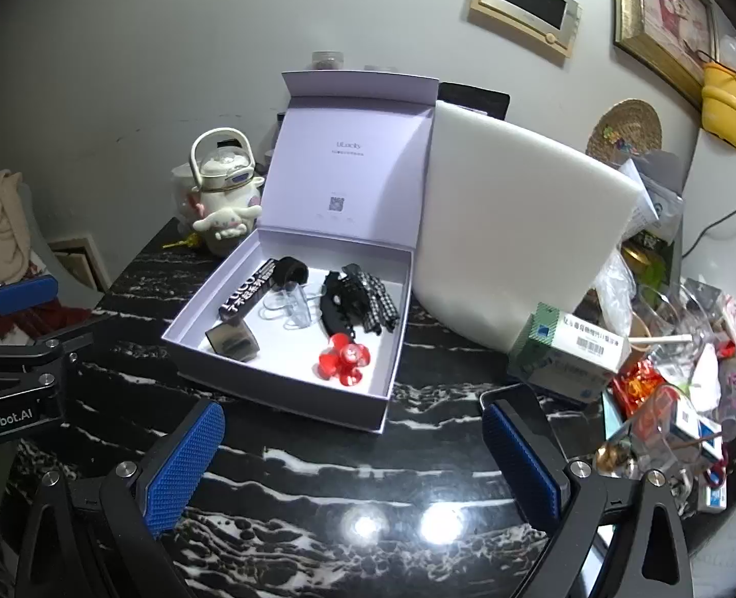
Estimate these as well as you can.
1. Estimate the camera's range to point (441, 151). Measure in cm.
32.8 cm
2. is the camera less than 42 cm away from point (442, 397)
Yes
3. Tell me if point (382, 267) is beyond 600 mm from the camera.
No
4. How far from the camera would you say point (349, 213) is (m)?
0.402 m
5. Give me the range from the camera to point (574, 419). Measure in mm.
281 mm
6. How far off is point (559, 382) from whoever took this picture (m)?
0.287 m
